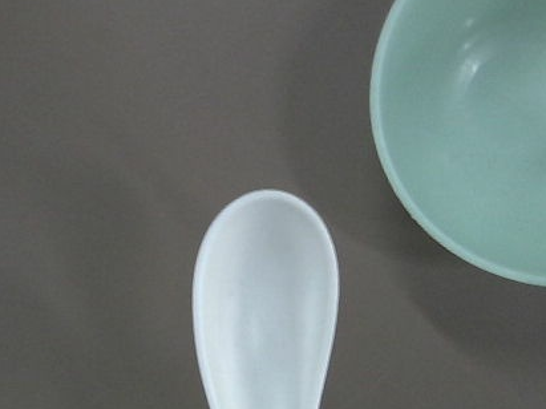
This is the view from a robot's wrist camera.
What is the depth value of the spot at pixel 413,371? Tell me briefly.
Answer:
Maybe 27.2 centimetres.
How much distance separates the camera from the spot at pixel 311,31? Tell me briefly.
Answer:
It's about 27.6 centimetres away.
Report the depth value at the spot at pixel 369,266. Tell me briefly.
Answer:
Its depth is about 27.4 centimetres.
